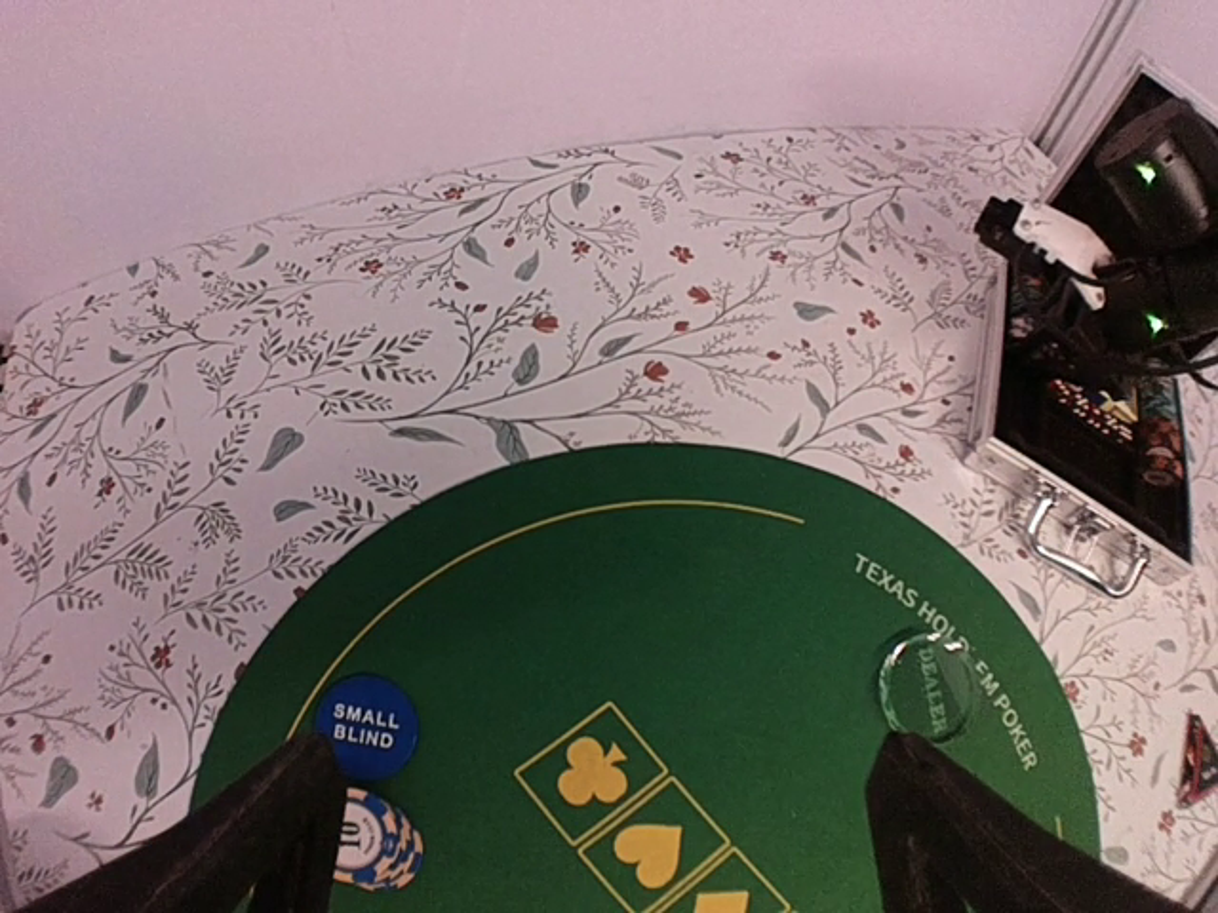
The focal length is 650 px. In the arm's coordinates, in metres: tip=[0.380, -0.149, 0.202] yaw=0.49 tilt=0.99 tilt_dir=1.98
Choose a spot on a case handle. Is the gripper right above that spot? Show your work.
Case handle: at (1047, 499)
Going straight down, the gripper lands at: (553, 791)
Offset right in the picture: about 0.299 m
Offset up in the picture: about 0.146 m
Picture right, in the arm's axes = (cos(yaw), sin(yaw)) = (cos(0.49), sin(0.49)) = (0.882, 0.471)
Picture up, in the arm's axes = (-sin(yaw), cos(yaw)) = (-0.471, 0.882)
Move = offset right * picture right + offset up * picture up = 0.299 * (0.882, 0.471) + 0.146 * (-0.471, 0.882) = (0.195, 0.270) m
New position = tip + move = (0.380, -0.149) + (0.195, 0.270) = (0.575, 0.121) m
Length of the move = sqrt(0.195^2 + 0.270^2) = 0.333 m
Lined up (within 0.02 m)? 0.333 >= 0.02, so no
